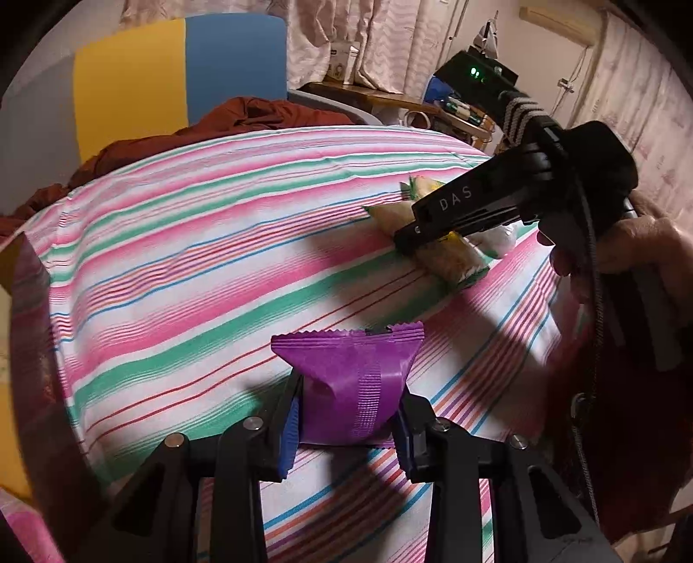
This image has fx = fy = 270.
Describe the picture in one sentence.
Black gripper jaws hold a purple packet above a striped cloth, while a hand holds another black device marked DAS near more packets.

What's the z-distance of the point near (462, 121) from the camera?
1.26 metres.

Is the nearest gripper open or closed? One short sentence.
It is closed around a packet.

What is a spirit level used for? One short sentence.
It checks whether a surface is level or upright.

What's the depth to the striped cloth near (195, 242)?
0.18 metres.

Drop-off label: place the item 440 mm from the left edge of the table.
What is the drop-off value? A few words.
440 mm from the left edge

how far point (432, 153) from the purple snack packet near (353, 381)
0.50 metres.

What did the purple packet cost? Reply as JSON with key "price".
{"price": "can't tell from the photo"}

